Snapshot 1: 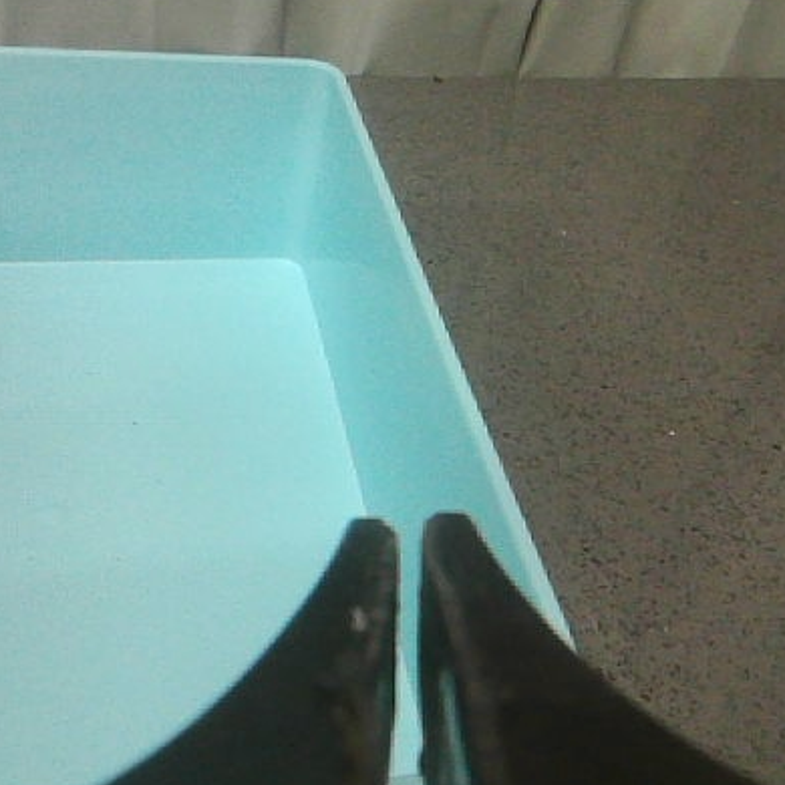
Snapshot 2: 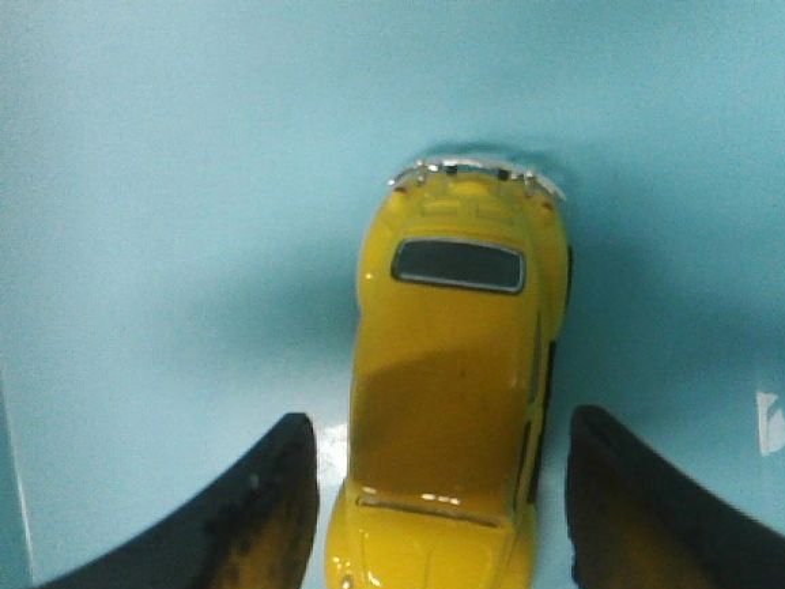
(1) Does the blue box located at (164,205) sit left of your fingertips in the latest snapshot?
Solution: Yes
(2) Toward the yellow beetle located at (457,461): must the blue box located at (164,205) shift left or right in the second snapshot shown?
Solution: Right
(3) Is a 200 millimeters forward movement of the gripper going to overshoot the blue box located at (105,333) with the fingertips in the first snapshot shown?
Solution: No
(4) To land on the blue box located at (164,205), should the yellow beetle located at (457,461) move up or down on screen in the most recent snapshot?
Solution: Up
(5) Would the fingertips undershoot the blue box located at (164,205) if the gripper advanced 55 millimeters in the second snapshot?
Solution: Yes
